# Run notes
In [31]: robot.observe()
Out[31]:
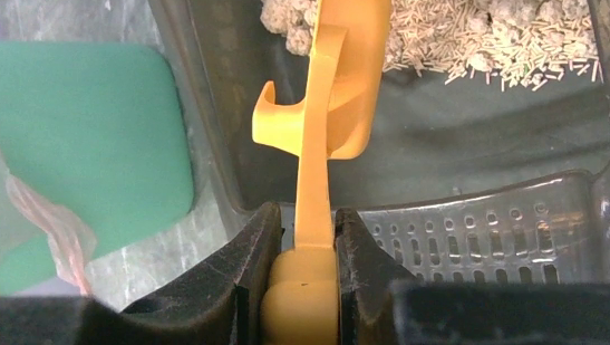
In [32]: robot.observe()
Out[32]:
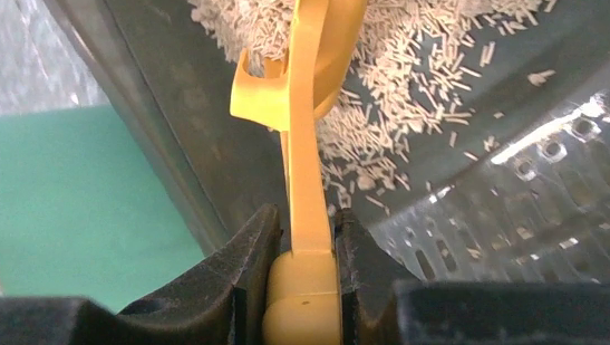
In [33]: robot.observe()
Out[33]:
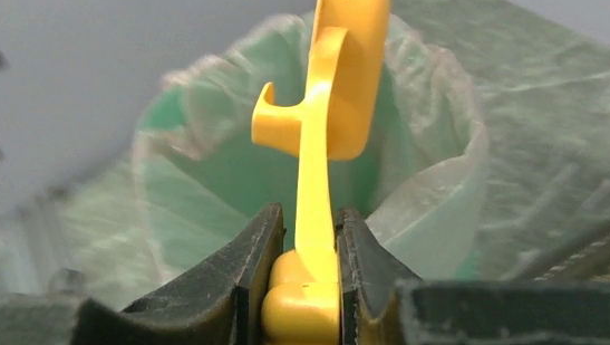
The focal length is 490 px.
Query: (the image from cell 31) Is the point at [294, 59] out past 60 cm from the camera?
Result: no
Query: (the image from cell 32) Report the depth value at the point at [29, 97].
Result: ~59.5 cm
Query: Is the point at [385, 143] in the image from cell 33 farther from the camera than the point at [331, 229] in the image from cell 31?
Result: yes
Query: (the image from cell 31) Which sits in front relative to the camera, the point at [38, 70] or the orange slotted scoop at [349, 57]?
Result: the orange slotted scoop at [349, 57]
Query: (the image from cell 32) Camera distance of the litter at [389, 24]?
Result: ~22.5 cm
